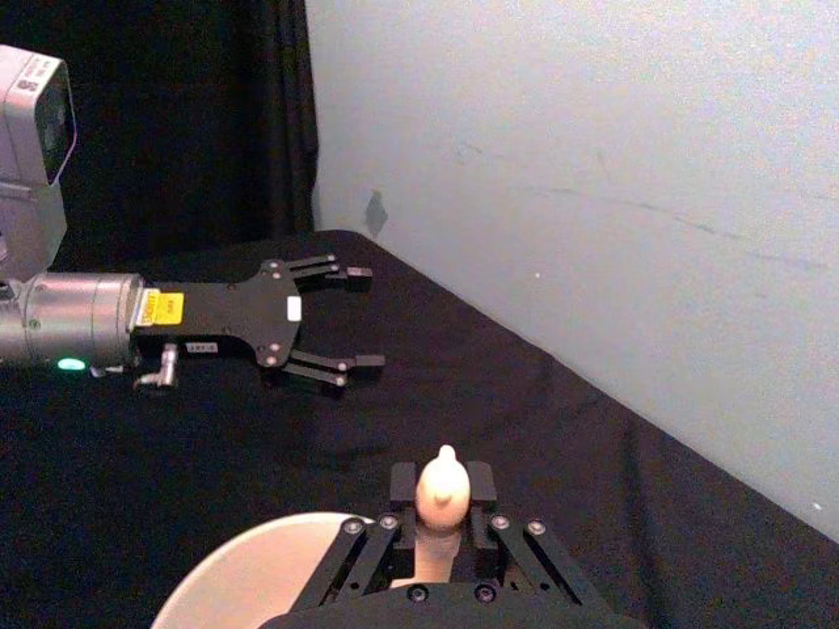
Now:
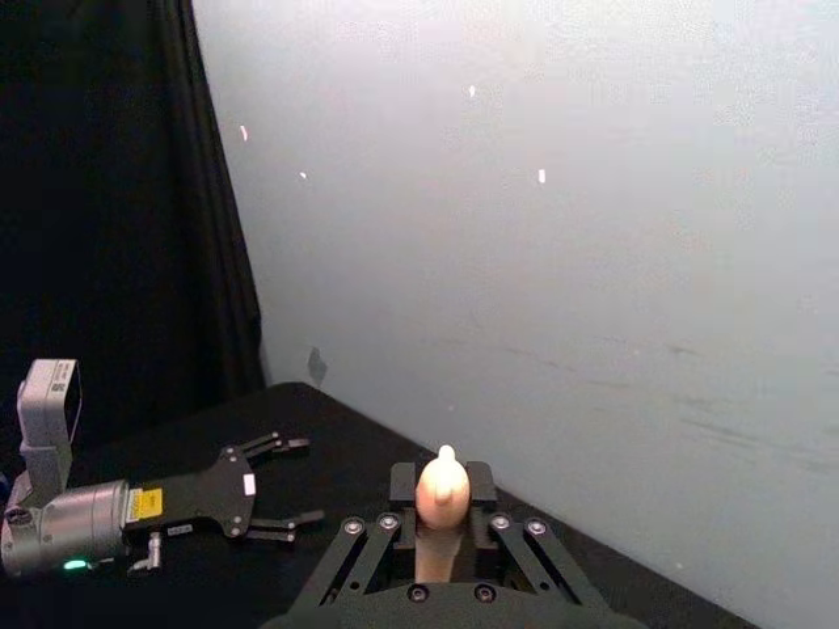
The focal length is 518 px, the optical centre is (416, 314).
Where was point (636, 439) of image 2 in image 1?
[808, 339]
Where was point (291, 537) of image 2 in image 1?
[341, 382]
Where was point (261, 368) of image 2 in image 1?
[312, 209]
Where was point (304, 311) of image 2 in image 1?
[371, 146]
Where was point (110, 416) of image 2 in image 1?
[147, 236]
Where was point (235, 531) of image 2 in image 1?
[270, 360]
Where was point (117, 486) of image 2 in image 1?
[126, 280]
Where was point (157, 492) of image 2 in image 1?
[177, 296]
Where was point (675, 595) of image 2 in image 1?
[808, 538]
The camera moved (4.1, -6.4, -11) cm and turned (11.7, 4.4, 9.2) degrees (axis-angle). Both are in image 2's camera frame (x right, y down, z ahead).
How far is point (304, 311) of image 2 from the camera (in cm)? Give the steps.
Match in image 1: (371, 146)
Lens distortion: small
Without the rotation = (371, 146) rotated by (-11.7, -4.4, -9.2) degrees = (316, 268)
Parallax in y = 268 - 311 = -43 px
Pixels from centre = 268 - 314 = -46 px
Depth = (focal length · move down - pixels from centre · move ahead) / parallax = (518 · (-6.4) - (-46) · (-11)) / (-43) = (-3315.2 - 506) / (-43) = -3821.2 / (-43) = 88.9 cm
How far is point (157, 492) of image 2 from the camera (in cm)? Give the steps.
Match in image 1: (177, 296)
Lens distortion: small
Without the rotation = (177, 296) rotated by (-11.7, -4.4, -9.2) degrees = (130, 448)
Parallax in y = 448 - 492 = -44 px
Pixels from centre = 448 - 314 = 134 px
Depth = (focal length · move down - pixels from centre · move ahead) / parallax = (518 · (-6.4) - 134 · (-11)) / (-44) = (-3315.2 - (-1474)) / (-44) = -1841.2 / (-44) = 41.8 cm
